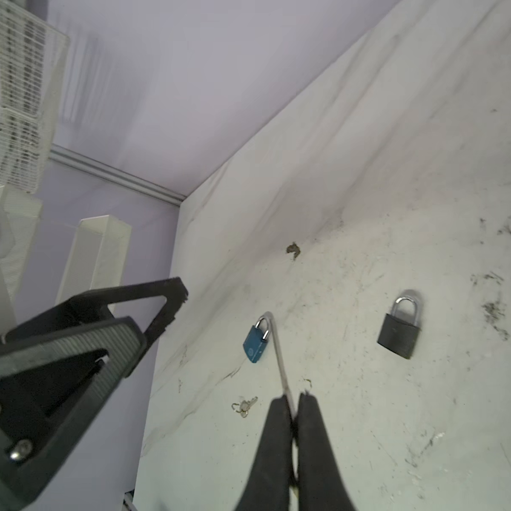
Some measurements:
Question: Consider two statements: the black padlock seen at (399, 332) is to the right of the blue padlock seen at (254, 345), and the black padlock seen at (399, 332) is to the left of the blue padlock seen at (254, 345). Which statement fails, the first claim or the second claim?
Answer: The second claim

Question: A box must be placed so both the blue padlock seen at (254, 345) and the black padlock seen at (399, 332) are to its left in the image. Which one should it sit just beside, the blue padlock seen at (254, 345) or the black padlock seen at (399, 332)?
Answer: The black padlock

